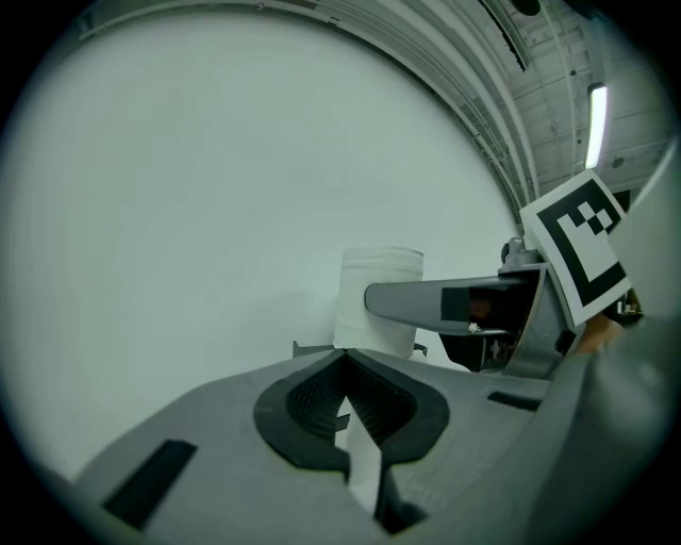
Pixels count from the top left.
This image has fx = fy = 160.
So how far away from us is the roll @ (360, 279) in this picture? Tell me briefly.
Answer:
135 millimeters, roughly.
Work out how far the grey bar @ (312, 348) is from the camera's viewpoint. Tell me briefly.
Answer:
The camera is 205 millimeters from the grey bar @ (312, 348).
How much extra depth does the spot at (303, 218) have over the spot at (205, 233)? Tell me briefly.
Answer:
Approximately 62 millimeters.
Compute the depth of the spot at (220, 201) in camera coordinates. Tell me briefly.
Answer:
Looks like 172 millimeters.
Using depth, how far is the grey bar @ (312, 348) from the roll @ (360, 279)? Tell me briefly.
Answer:
Somewhere around 133 millimeters.
Find the real distance, not the image one, between the spot at (303, 218) and the spot at (371, 144). Tell me briefly.
Answer:
Looks like 264 millimeters.
